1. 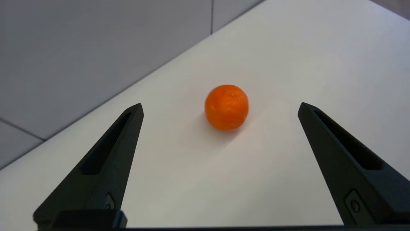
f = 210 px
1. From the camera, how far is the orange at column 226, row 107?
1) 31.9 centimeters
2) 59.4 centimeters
1) 31.9 centimeters
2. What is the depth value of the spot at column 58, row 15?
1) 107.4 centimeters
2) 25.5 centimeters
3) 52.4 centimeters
2) 25.5 centimeters
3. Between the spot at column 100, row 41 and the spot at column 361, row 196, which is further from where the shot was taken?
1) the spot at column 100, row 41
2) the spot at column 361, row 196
1) the spot at column 100, row 41
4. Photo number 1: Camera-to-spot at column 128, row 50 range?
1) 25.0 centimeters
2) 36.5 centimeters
2) 36.5 centimeters
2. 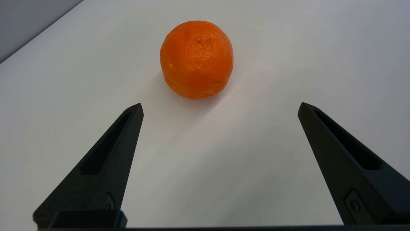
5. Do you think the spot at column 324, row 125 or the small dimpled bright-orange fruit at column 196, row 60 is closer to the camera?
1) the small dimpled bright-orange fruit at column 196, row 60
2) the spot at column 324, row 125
2) the spot at column 324, row 125
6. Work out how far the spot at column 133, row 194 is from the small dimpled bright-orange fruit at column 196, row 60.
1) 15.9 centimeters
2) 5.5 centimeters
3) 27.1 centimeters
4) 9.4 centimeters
1) 15.9 centimeters
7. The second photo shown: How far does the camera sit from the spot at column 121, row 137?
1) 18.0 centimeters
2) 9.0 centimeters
2) 9.0 centimeters
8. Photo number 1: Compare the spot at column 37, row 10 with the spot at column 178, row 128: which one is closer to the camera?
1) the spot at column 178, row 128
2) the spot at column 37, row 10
2) the spot at column 37, row 10
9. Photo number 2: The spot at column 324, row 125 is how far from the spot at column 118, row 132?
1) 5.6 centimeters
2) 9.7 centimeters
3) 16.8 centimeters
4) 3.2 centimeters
2) 9.7 centimeters
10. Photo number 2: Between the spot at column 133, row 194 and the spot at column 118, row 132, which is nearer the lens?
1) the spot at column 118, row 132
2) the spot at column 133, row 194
1) the spot at column 118, row 132
